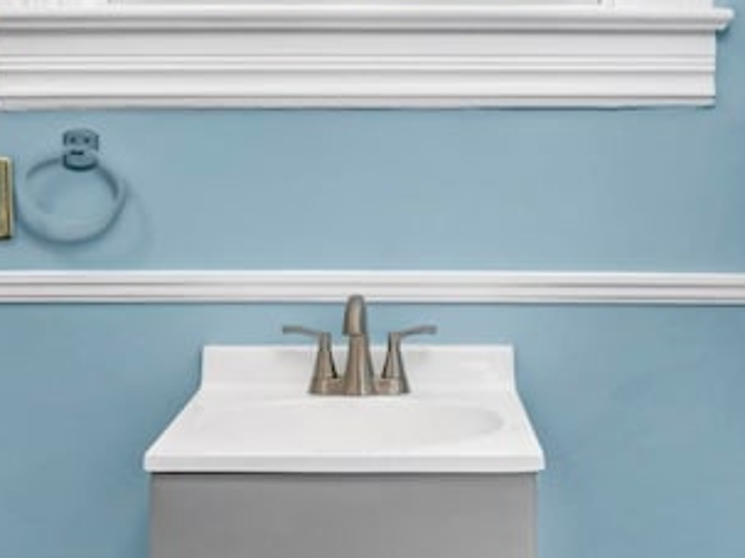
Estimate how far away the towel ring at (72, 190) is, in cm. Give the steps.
Edges: (73, 129), (73, 251)
Physical size: about 17.9 cm
Apparent size = 251 - 129 = 122 px
Focal length: about 1630 px
Depth = focal length * physical size / apparent size = 1630 * 17.9 / 122 = 239.2 cm
